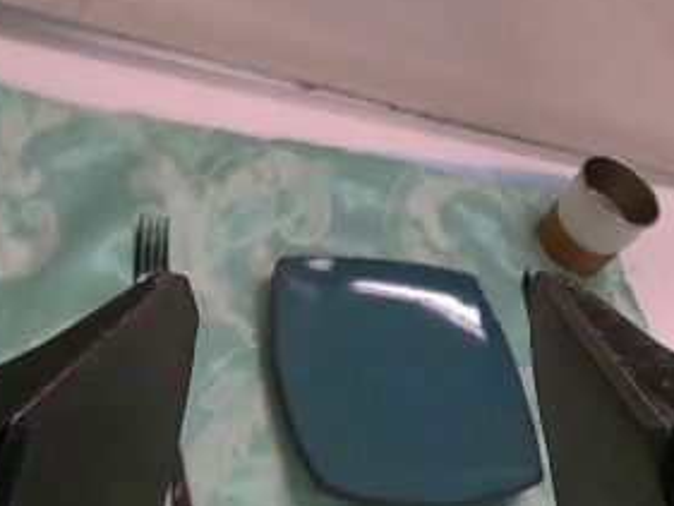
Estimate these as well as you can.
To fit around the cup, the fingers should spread 6.6 centimetres.
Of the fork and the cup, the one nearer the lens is the fork.
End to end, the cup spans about 10.1 centimetres.
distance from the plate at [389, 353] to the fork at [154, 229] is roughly 17.7 centimetres
